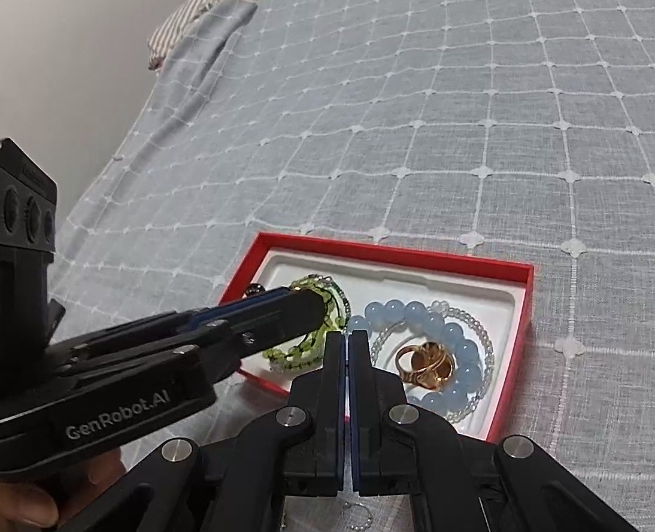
Estimate the distance from the camera to the blanket near <539, 114>. Give it in meters.
0.287 metres.

Please report the distance between the lens and the red box near <509, 359>. Give it in meters.
0.147 metres.

Could you estimate how far the spot at <652, 212> is from the camera in meters?
0.180 metres.

Compared with the spot at <273, 328>, is the spot at <213, 434> farther from the camera? (Y/N)
Y.

Which is the closer of the two, the spot at <67, 167> or the spot at <490, 314>?
The spot at <490, 314>.

Tell me how far it is between the spot at <652, 212> and the spot at <490, 314>. Give it in meters.
0.158 metres.

Let me check the distance from the red box near <509, 359> to the blanket near <539, 114>. Give it in meters.
0.263 metres.

Along the viewing direction, how far away is the spot at <332, 181> in meters?
0.348 metres.

